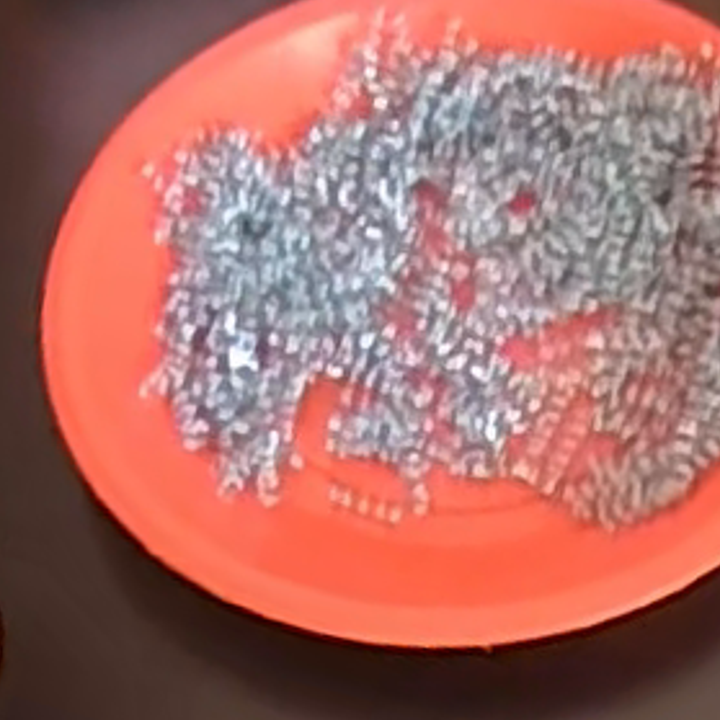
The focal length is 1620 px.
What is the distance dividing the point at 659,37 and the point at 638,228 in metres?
0.054

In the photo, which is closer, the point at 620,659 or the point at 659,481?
the point at 659,481

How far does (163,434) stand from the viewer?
391 millimetres

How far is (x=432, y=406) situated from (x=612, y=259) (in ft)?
0.197

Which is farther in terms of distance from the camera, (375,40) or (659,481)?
(375,40)

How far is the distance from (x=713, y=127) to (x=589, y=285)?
5.2 centimetres

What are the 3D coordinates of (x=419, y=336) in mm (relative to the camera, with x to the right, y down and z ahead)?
(15, -6, 405)

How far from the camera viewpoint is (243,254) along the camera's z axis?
1.374 feet

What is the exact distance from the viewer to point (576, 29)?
434 millimetres

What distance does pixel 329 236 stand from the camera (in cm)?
42.2

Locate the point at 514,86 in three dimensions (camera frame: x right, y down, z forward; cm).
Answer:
(4.1, -7.3, 43.4)

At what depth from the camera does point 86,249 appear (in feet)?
1.357

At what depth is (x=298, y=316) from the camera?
410 mm

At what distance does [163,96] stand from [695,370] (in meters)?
0.160

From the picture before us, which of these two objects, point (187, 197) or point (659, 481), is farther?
point (187, 197)

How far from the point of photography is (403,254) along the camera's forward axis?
1.372 ft

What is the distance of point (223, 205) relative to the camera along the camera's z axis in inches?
16.73

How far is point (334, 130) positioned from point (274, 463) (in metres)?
0.099

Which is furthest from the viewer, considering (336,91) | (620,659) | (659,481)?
(336,91)

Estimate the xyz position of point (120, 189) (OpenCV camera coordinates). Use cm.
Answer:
(-6.1, -4.3, 42.3)

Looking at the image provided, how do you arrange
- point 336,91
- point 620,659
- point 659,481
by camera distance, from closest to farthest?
point 659,481 < point 620,659 < point 336,91

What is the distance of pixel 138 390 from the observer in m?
0.397

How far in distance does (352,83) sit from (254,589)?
0.151 m
